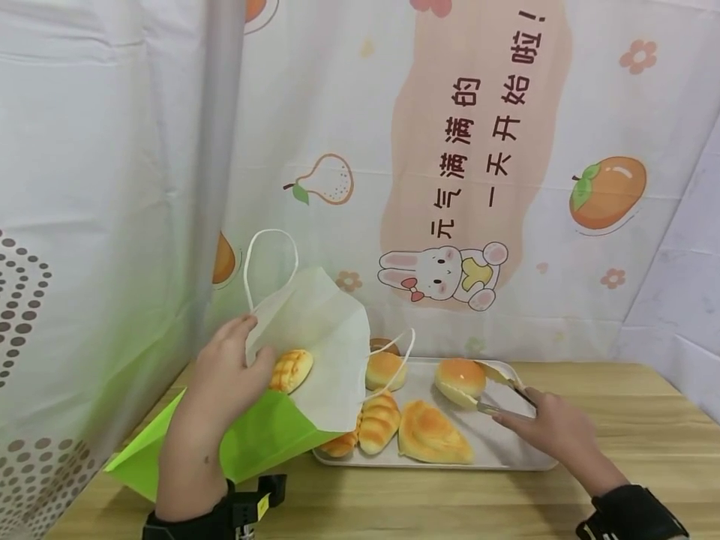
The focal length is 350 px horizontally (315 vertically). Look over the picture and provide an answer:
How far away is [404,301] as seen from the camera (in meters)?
0.70

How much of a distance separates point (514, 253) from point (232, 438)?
55.0 centimetres

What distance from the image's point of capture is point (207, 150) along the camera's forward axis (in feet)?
1.92

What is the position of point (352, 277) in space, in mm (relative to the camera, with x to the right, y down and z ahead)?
(-12, 16, 677)

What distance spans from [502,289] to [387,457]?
15.38 inches

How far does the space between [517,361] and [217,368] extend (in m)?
0.65

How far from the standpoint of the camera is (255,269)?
733 mm

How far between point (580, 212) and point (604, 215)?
0.05 meters

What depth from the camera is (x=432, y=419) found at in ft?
1.74

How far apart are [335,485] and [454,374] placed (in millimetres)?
270

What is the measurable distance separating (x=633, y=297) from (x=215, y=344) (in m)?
0.77

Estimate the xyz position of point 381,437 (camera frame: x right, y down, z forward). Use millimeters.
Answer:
(33, 282, 529)

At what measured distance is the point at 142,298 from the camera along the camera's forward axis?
50.3 cm

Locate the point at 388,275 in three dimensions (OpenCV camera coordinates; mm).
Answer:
(56, 12, 675)

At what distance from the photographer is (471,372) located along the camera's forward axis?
620 mm

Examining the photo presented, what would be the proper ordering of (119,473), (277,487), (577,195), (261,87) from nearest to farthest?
1. (277,487)
2. (119,473)
3. (261,87)
4. (577,195)

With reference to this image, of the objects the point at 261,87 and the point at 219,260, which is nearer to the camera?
the point at 261,87

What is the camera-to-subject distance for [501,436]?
0.55 metres

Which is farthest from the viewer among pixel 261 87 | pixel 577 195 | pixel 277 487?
pixel 577 195

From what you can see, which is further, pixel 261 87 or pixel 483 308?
pixel 483 308

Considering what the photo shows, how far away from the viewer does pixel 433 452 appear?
50.3 cm

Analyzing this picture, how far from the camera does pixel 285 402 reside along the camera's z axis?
1.236ft
